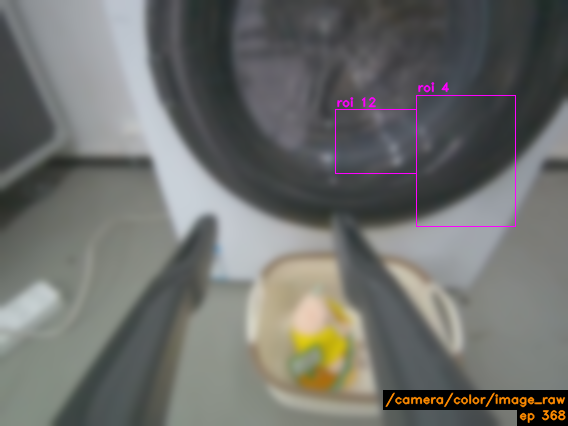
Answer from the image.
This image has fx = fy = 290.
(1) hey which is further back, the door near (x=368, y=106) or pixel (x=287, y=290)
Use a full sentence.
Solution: Between the door near (x=368, y=106) and pixel (x=287, y=290), the greater distance from the camera belongs to pixel (x=287, y=290).
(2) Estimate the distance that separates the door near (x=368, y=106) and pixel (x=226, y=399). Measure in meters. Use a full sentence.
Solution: Pixel (x=226, y=399) lies at a distance from the door near (x=368, y=106) of about 0.535 metres.
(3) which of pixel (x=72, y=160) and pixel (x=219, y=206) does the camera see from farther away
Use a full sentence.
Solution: Looking at pixel (x=72, y=160) and pixel (x=219, y=206), the one further back is pixel (x=72, y=160).
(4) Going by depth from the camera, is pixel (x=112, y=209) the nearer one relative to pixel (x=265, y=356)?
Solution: nope
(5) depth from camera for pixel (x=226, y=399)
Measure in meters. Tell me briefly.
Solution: The distance from the camera to pixel (x=226, y=399) is 0.498 metres.
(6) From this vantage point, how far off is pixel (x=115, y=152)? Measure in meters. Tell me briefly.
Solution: The range from the camera to pixel (x=115, y=152) is 1.127 metres.
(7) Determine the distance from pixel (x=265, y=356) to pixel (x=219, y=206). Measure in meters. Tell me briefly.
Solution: From pixel (x=265, y=356) to pixel (x=219, y=206) it is 0.256 metres.
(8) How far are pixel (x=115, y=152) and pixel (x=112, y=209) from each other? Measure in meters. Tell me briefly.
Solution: Between pixel (x=115, y=152) and pixel (x=112, y=209), the distance is 0.310 metres.
